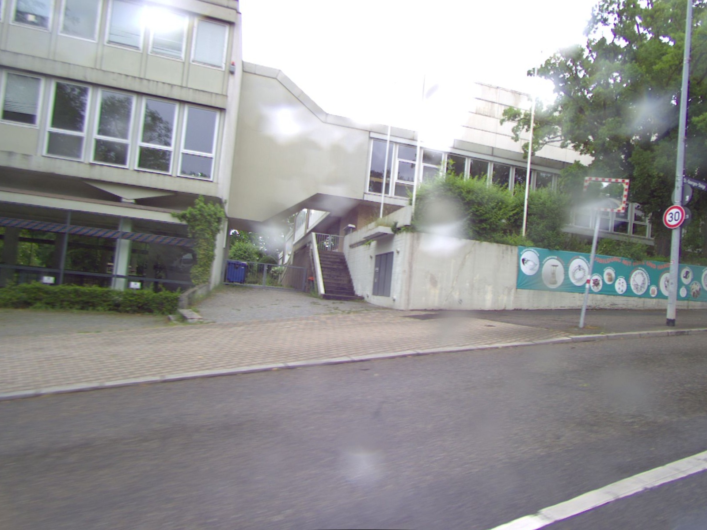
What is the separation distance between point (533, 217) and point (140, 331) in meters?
13.0

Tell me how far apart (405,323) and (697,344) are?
238 inches

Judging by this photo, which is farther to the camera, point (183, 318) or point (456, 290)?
point (456, 290)

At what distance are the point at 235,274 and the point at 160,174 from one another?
8611mm

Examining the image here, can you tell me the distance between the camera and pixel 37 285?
1491 cm

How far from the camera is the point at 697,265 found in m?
18.0

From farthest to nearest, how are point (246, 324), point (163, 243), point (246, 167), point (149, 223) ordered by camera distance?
point (246, 167)
point (163, 243)
point (149, 223)
point (246, 324)

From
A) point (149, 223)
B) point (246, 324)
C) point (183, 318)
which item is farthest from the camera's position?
point (149, 223)

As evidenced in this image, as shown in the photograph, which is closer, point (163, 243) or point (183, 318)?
point (183, 318)

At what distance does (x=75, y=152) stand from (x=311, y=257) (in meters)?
10.5

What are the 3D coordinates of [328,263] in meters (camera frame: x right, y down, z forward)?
(-1.23, -0.06, 21.37)

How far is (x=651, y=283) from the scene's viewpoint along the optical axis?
17.1m

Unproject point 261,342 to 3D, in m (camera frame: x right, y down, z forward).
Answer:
(-1.58, 1.29, 7.56)

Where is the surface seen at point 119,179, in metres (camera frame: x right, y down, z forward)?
(-8.70, -3.07, 16.47)

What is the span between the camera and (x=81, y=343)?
712 centimetres

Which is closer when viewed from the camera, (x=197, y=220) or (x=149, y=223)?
(x=197, y=220)

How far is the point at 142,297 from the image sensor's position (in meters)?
15.7

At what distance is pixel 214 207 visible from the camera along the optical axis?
1664 centimetres

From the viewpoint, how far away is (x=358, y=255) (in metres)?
19.4

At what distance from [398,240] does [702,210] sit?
13.6 m

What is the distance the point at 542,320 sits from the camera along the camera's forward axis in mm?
11031

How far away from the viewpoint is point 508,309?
46.6ft

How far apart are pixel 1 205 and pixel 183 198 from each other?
6386mm
